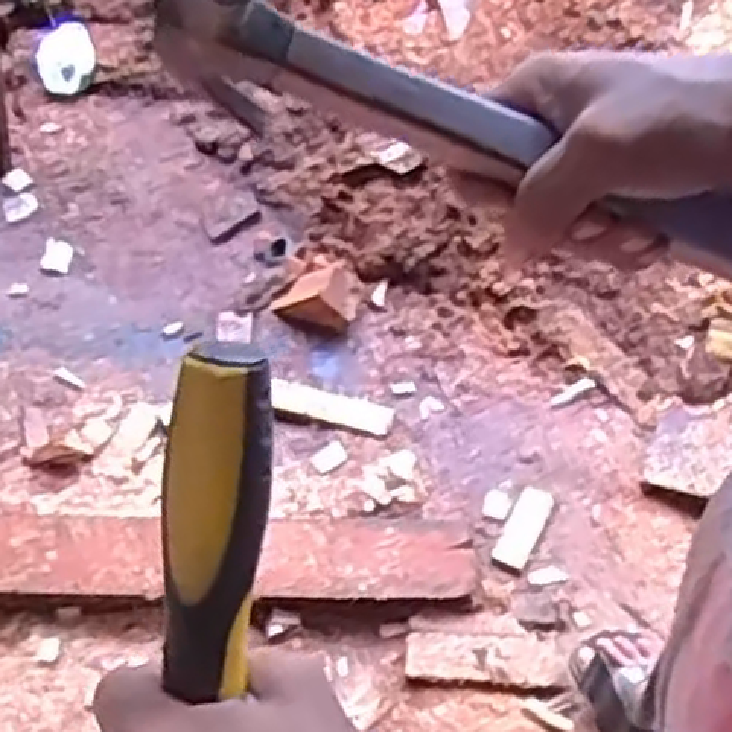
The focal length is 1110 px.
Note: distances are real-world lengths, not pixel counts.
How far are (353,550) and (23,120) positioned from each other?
44.19 inches

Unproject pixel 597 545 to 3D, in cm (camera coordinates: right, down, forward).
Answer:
(31.3, 24.3, 147.0)

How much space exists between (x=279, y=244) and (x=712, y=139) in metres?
1.45

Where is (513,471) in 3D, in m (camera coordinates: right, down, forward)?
(0.210, 0.150, 1.558)

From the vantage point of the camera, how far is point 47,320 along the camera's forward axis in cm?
176.7

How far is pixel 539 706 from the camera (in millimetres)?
1338

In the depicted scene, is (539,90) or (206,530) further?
(539,90)

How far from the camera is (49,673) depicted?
4.650ft

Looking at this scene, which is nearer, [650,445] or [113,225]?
[650,445]

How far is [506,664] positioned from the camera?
1368 mm

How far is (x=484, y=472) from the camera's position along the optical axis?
1561mm

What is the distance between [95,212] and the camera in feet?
6.36

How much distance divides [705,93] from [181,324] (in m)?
1.43

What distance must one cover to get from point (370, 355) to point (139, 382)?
13.82 inches

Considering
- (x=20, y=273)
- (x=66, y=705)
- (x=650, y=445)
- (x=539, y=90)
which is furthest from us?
(x=20, y=273)

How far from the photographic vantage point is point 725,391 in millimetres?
1570

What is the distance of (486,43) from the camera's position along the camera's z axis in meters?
1.76

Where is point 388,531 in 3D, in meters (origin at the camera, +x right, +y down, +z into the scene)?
(0.031, 0.221, 1.463)

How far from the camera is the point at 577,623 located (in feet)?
4.61

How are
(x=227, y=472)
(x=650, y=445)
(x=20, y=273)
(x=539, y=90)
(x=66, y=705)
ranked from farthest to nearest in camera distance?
(x=20, y=273)
(x=650, y=445)
(x=66, y=705)
(x=539, y=90)
(x=227, y=472)

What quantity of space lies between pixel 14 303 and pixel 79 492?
0.39 m

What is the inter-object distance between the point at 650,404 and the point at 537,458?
187 mm

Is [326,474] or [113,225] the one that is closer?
[326,474]
